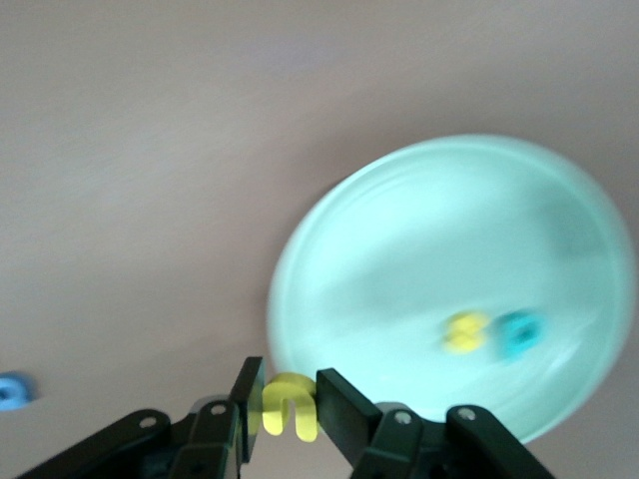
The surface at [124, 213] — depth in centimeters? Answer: 22.7 cm
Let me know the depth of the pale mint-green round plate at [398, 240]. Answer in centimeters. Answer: 22.6 cm
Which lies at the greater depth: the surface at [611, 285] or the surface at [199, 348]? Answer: the surface at [199, 348]
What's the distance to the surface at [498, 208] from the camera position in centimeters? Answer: 21.8 cm
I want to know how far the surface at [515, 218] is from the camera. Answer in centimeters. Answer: 21.9 cm
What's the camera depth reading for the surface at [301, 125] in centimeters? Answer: 21.5 cm
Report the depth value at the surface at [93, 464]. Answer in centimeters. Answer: 9.4 cm
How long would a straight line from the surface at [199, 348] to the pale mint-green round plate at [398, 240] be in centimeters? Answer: 14.5 cm
